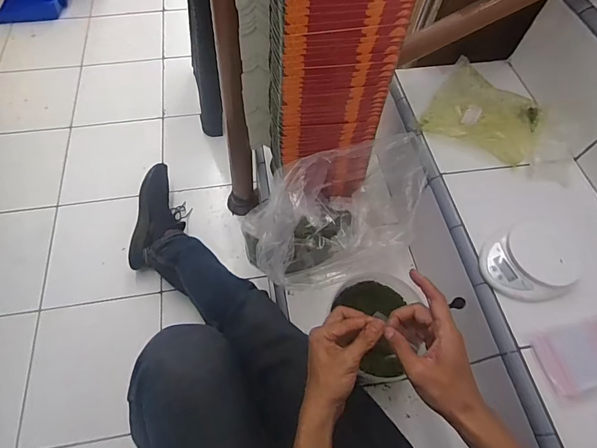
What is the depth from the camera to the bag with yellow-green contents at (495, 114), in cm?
74.3
